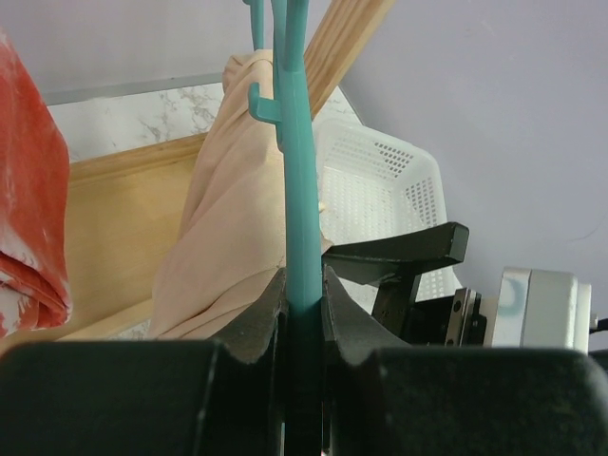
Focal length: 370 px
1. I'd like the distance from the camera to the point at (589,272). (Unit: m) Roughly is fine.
0.64 m
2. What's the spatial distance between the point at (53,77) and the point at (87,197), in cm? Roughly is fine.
21 cm
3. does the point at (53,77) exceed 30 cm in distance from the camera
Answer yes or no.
Yes
